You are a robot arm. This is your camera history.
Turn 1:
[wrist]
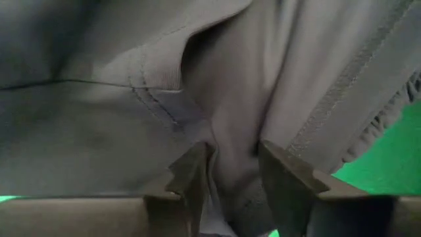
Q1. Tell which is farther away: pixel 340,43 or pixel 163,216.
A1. Pixel 340,43

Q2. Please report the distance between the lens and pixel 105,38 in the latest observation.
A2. 12.0 cm

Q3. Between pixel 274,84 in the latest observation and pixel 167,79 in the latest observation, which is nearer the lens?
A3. Pixel 167,79 in the latest observation

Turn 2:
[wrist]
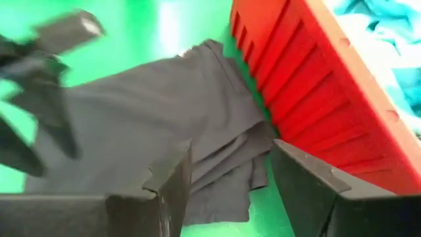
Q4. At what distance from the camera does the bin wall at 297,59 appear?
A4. 22.3 cm

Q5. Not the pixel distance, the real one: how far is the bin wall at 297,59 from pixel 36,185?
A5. 35.3 cm

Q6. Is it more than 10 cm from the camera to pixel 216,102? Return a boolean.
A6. True

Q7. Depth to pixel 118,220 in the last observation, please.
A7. 3.8 cm

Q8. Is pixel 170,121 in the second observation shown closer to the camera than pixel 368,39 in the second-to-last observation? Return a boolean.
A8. False

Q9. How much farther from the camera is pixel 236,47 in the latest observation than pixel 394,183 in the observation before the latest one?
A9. 19.6 cm

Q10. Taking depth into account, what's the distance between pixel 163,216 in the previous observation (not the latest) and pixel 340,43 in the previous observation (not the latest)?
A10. 14.1 cm

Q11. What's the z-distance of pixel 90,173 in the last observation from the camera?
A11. 27.9 cm

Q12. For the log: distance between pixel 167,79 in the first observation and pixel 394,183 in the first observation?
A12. 21.4 cm

